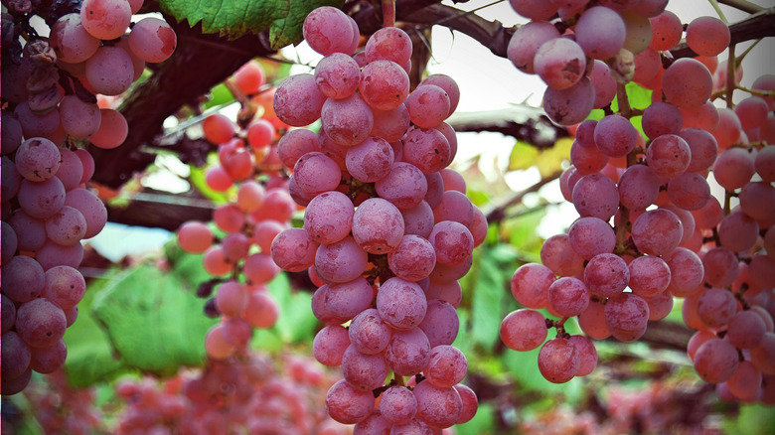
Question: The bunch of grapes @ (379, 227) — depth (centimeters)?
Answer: 33.6

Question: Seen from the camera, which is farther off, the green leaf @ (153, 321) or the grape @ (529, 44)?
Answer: green leaf

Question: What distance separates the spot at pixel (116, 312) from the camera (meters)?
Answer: 0.738

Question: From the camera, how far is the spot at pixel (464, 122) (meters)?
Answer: 0.688

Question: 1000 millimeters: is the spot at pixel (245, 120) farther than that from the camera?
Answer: No.

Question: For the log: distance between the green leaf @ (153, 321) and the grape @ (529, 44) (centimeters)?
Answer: 50.6

